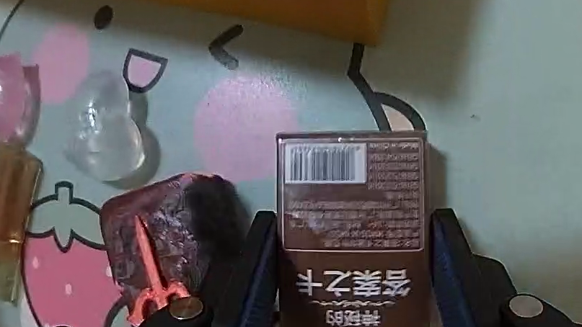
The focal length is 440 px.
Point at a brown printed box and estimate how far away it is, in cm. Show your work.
Pixel: (353, 192)
Edge pixels: (281, 236), (426, 235)
Span in pixels = sqrt((426 - 281)**2 + (236 - 235)**2) = 145 px
Physical span ~ 3.5 cm
Depth = focal length * physical span / span in pixels = 440 * 3.5 / 145 = 10.6 cm
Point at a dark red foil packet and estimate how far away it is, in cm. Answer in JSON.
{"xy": [192, 215], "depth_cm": 11.0}
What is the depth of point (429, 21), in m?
0.132
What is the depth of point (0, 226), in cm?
13.2
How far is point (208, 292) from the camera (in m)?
0.082
